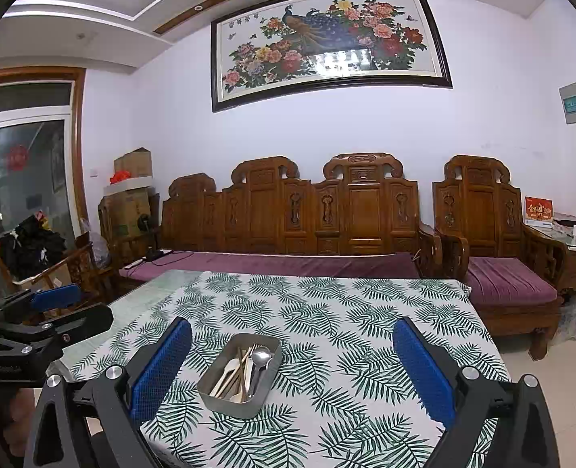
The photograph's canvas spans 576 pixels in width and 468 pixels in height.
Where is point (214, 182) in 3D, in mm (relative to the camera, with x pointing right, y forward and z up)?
(-600, 1958, 431)

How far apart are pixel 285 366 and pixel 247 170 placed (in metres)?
1.54

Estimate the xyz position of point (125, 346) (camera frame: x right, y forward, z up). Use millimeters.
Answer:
(-494, 574, -328)

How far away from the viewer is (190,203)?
6.613 feet

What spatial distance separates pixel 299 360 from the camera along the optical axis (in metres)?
0.53

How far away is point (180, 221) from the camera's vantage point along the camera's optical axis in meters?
2.05

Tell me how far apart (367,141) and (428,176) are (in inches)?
18.19

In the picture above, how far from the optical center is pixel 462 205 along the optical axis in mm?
1301

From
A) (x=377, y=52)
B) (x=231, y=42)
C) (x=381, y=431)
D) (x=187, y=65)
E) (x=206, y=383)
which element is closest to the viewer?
(x=381, y=431)

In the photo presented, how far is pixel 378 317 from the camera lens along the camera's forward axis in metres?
0.66

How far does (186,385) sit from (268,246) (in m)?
1.33

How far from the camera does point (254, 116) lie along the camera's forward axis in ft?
5.66

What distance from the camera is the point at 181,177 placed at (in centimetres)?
204.5

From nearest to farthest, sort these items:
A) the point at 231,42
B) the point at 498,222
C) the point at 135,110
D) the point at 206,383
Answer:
the point at 206,383 < the point at 498,222 < the point at 231,42 < the point at 135,110

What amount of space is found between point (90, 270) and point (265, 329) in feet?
4.44

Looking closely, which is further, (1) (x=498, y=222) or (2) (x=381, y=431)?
(1) (x=498, y=222)

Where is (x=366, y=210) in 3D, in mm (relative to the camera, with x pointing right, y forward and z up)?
(496, 1532, 152)

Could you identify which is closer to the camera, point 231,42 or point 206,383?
point 206,383

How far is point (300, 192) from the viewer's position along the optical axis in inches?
66.36

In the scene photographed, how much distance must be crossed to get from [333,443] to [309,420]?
6.9 cm

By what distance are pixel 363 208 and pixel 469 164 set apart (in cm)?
80.9

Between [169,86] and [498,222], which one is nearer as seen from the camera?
[498,222]

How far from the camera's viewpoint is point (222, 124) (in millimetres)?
1828
